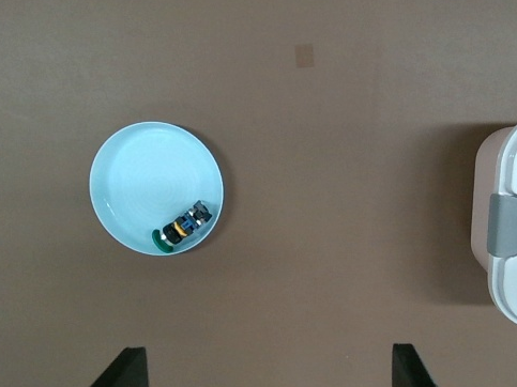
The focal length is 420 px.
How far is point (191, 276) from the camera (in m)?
0.60
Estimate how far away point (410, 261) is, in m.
0.59
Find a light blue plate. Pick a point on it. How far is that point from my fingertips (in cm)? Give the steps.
Where the fingertips would meet: pixel (272, 352), depth ≈ 16.4 cm
Light blue plate: pixel (151, 170), depth ≈ 57.8 cm
Ahead = object depth − fingertip depth = 57.8 − 16.4 = 41.4 cm
Right of the fingertips ≈ -19.5 cm
Down from the fingertips ≈ -9.8 cm
Distance = √(ahead² + right² + down²) = √(41.4² + (-19.5)² + (-9.8)²) = 46.8 cm
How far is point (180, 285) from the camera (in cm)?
60.6
